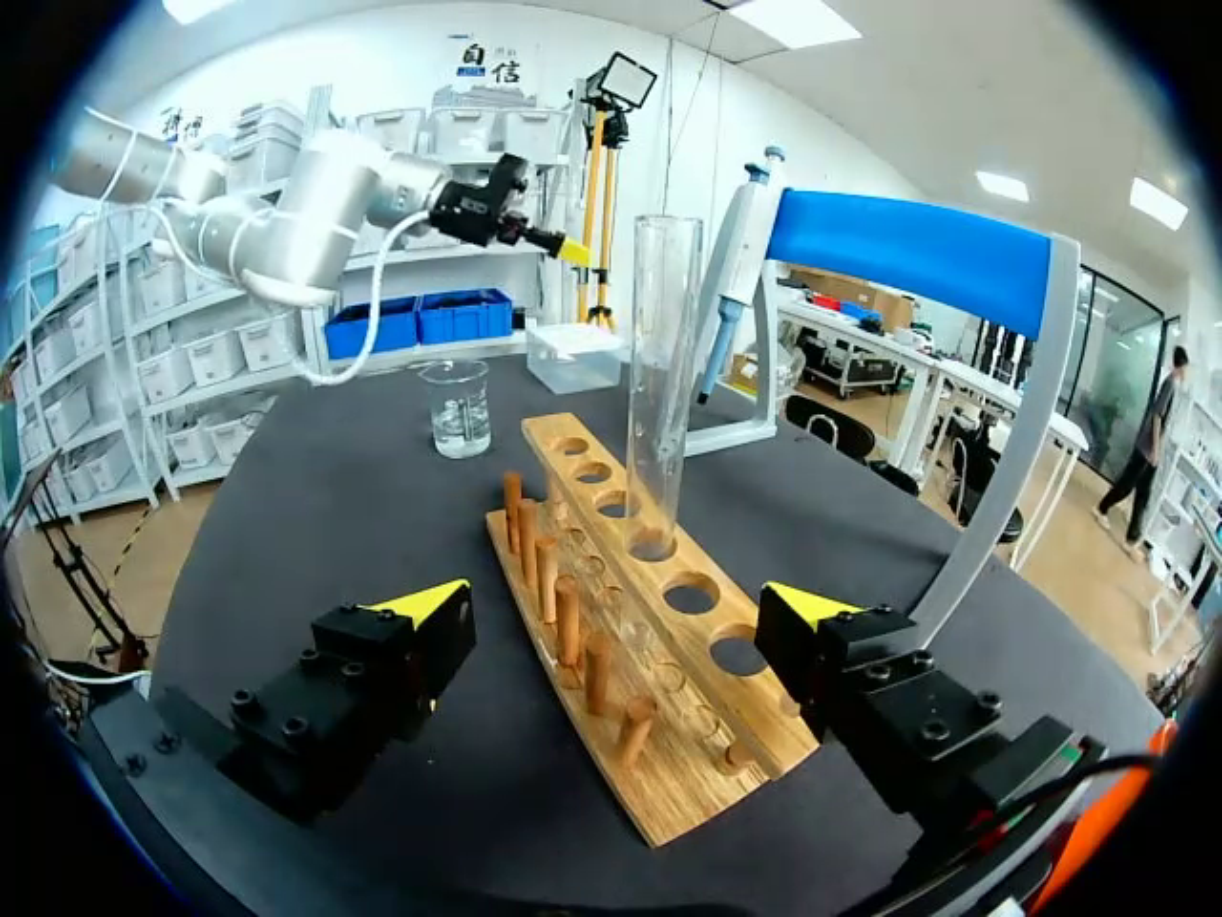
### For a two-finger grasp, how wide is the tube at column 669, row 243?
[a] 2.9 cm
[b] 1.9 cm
b

